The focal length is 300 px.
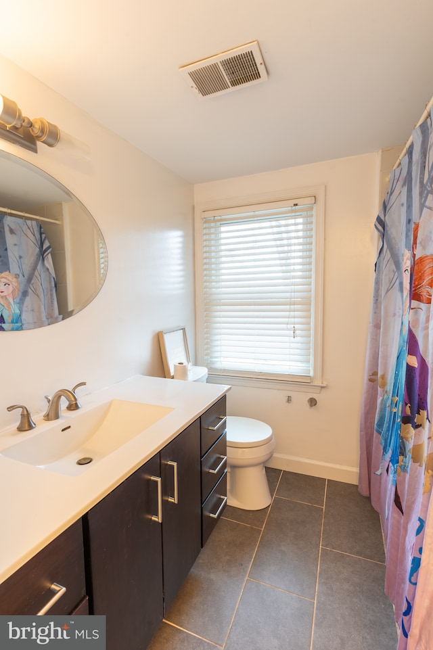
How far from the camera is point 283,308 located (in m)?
2.27

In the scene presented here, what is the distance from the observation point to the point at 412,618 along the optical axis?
847 millimetres

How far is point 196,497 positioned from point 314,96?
1964 mm

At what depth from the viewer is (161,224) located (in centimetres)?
204

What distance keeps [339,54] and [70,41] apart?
102 cm

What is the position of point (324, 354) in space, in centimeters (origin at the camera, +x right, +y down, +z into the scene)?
(79, 21, 217)

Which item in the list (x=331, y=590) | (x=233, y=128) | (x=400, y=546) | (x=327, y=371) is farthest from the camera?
(x=327, y=371)

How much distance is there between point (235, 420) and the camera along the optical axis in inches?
84.9

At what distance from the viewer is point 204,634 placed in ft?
3.95

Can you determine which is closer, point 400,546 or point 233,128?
point 400,546

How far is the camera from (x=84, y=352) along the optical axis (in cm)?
147

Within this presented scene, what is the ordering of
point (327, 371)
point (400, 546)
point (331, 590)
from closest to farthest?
point (400, 546), point (331, 590), point (327, 371)

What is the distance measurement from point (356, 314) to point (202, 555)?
1744mm

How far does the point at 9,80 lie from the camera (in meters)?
1.14

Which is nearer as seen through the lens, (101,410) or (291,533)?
(101,410)

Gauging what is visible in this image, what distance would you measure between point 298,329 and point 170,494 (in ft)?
4.91

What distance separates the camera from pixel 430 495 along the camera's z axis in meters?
0.80

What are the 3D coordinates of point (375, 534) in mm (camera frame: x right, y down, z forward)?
(918, 1205, 1706)

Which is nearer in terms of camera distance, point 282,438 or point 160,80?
point 160,80

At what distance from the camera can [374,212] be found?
77.4 inches

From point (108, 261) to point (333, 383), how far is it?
1.73 m

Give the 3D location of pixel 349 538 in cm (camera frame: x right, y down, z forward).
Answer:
(76, 121, 169)

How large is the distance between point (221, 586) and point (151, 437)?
0.93m
